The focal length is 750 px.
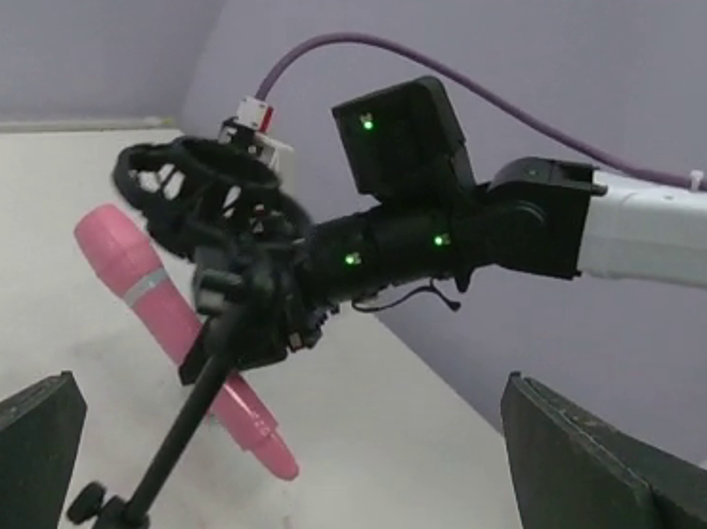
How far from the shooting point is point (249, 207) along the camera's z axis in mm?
325

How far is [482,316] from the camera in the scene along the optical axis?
905 mm

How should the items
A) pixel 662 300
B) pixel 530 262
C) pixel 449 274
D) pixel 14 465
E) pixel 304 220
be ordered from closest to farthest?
pixel 14 465 < pixel 304 220 < pixel 530 262 < pixel 449 274 < pixel 662 300

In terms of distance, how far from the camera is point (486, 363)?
2.996 feet

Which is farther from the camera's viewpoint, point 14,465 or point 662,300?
point 662,300

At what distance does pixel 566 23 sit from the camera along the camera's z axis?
80.1 cm

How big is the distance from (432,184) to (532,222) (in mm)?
66

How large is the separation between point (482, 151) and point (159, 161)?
0.603 meters

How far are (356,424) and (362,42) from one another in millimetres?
462

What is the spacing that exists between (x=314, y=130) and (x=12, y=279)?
453 millimetres

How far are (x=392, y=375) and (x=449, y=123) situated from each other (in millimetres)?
426

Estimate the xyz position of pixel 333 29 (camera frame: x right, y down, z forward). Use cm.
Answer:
(-2.6, -29.0, 94.1)

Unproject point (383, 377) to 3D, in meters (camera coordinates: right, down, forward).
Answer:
(0.033, 0.127, 0.838)

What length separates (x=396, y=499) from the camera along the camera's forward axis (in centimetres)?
69.2

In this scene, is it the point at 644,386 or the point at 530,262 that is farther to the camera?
the point at 644,386

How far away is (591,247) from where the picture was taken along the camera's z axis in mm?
449

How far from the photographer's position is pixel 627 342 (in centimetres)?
82.5

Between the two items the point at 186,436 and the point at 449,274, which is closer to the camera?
the point at 186,436

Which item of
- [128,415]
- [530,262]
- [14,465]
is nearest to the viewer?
[14,465]

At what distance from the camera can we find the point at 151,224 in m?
0.302

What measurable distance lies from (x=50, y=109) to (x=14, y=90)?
0.065 m

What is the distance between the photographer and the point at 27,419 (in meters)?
0.120

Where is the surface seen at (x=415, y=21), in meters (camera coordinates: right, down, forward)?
(0.071, -0.281, 0.885)
